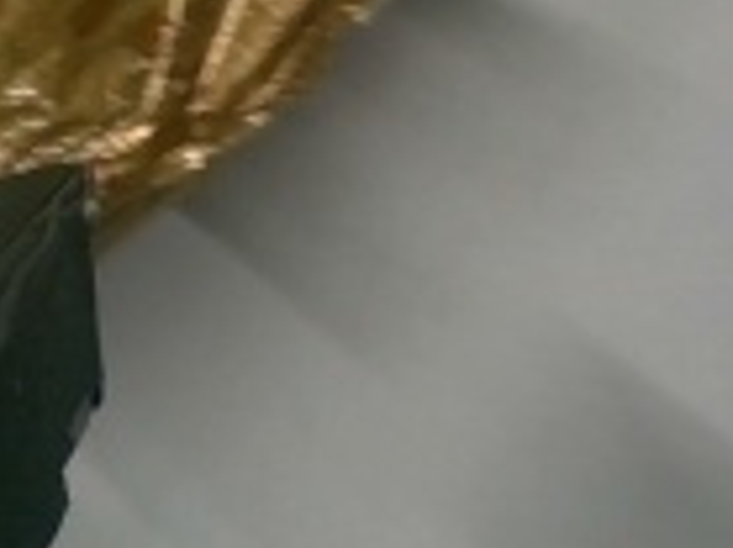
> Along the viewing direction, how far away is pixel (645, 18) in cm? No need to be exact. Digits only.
17
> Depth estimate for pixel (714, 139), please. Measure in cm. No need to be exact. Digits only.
16
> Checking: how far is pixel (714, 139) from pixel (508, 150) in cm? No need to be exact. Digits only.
3
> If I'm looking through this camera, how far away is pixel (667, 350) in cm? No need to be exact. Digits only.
15
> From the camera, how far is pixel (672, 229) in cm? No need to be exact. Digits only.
16
